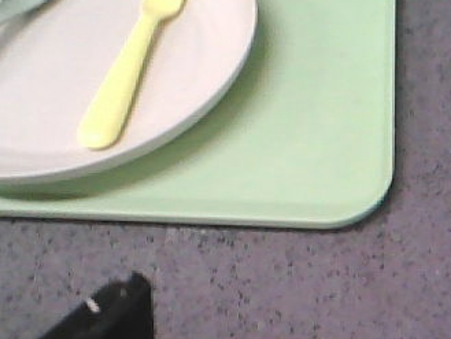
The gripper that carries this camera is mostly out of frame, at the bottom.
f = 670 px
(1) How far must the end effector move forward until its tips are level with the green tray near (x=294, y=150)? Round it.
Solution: About 24 centimetres.
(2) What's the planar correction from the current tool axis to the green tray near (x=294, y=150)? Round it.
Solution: You'd move 2 centimetres left and 6 centimetres down.
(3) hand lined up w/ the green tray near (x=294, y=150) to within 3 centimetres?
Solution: No.
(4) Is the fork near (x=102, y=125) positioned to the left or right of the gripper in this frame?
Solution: Should be left.
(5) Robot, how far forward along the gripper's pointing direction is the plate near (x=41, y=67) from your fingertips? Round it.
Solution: The plate near (x=41, y=67) is 30 centimetres ahead.
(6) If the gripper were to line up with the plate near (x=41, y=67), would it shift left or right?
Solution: Easy: left.
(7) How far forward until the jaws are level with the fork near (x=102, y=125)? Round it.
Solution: Around 25 centimetres forward.
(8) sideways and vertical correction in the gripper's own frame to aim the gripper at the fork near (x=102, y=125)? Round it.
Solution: Shift 13 centimetres left and 5 centimetres down.
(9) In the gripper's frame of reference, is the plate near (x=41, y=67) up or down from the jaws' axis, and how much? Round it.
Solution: Move 3 centimetres down.
